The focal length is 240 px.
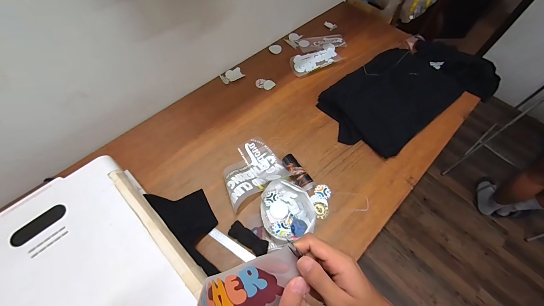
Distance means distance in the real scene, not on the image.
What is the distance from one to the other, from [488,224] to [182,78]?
2066 millimetres

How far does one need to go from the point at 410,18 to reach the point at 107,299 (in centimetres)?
167.5

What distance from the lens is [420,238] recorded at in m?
1.53

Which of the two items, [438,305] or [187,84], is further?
[438,305]

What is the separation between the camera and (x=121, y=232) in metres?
0.58

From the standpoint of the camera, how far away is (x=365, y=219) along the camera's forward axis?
0.78 m

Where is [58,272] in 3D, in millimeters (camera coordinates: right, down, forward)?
(-473, 266, 532)

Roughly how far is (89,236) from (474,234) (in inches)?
80.52

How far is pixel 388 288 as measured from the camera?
1.42 metres

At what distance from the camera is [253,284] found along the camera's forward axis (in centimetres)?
24.2

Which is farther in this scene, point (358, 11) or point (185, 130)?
point (358, 11)

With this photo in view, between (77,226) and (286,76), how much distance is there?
0.92 meters

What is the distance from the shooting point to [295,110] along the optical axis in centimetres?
100.2

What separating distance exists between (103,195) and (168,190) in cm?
20.7

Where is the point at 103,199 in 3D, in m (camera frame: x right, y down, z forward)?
(-0.436, 0.119, 0.618)

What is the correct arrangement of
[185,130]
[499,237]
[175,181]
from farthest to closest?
[499,237] → [185,130] → [175,181]

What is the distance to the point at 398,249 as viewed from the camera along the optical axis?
4.927ft

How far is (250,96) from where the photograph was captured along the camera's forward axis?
1045 millimetres

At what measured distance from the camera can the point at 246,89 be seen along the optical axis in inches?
41.84

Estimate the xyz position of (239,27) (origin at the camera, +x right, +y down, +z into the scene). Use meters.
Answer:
(-0.145, -0.570, 1.086)

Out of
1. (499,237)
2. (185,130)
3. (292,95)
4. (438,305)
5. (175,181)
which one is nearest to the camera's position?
(175,181)

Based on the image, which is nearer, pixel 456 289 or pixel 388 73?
pixel 388 73

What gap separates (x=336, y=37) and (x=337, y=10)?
0.23 meters
